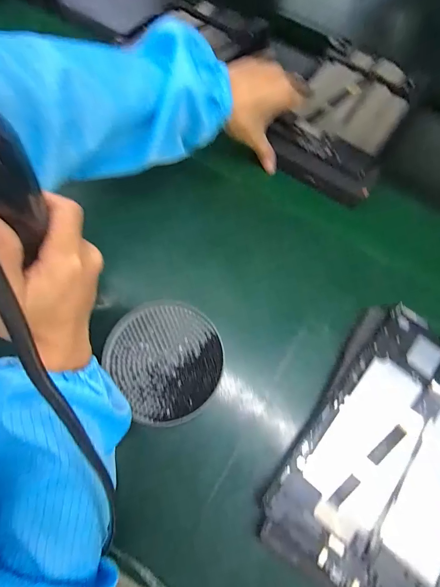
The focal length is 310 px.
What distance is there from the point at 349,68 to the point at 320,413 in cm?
49.5

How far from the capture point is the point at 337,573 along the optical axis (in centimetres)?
25.4

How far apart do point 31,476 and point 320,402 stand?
0.24 m

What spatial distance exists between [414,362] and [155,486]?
10.91 inches

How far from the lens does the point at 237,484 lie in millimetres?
286

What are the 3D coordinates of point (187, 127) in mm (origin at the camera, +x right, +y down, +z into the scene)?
(-32, -159, 301)

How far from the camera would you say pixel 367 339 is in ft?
1.06

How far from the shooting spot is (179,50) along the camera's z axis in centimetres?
27.8

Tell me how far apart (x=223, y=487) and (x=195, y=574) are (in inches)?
2.62

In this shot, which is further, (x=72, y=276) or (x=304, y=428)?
(x=304, y=428)

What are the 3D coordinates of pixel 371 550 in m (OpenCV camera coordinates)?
(0.126, 0.214, 0.262)

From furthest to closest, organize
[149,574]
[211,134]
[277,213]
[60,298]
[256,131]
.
1. [277,213]
2. [256,131]
3. [211,134]
4. [149,574]
5. [60,298]

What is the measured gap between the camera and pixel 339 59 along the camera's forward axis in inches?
18.63

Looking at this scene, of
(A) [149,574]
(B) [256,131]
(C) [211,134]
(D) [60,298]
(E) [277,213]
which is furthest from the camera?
(E) [277,213]

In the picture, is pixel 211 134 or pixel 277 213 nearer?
pixel 211 134

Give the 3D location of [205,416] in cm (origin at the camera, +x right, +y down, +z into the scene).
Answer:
(-1.5, 12.3, 31.4)

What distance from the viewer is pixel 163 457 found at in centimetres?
29.9

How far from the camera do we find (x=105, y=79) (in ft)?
0.86

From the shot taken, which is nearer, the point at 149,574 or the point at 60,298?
the point at 60,298

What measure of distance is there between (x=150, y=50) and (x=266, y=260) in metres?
0.30

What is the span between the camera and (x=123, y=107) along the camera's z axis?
27.4 cm

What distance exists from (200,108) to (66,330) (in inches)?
9.06

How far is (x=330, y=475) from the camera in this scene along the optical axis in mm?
278
